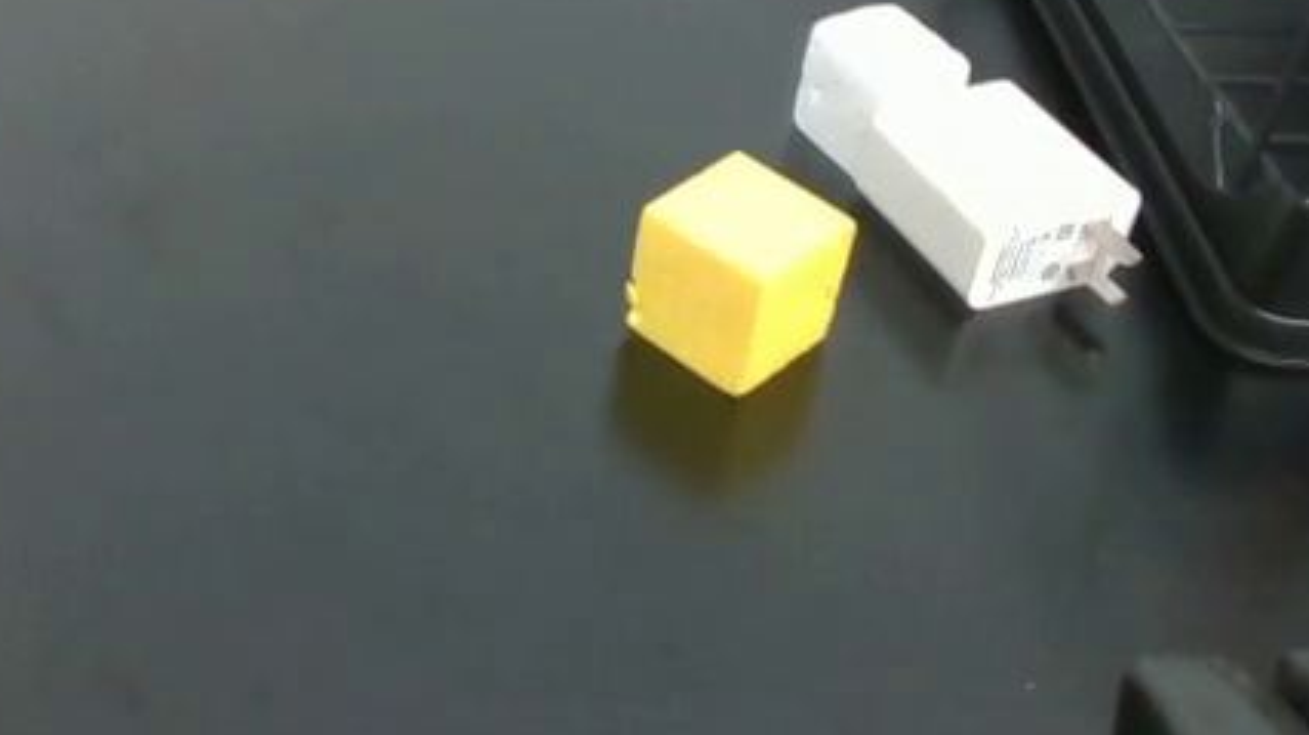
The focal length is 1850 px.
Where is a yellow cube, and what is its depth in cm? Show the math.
Pixel: (739, 272)
Endpoints: (679, 364), (790, 180)
Apparent span = √((790 - 679)² + (364 - 180)²) = 215 px
Actual span ≈ 5.1 cm
Depth = focal length · actual span / apparent span = 1850 · 5.1 / 215 = 43.9 cm
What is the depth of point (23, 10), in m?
0.54
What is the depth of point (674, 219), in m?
0.42
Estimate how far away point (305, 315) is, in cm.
44.0
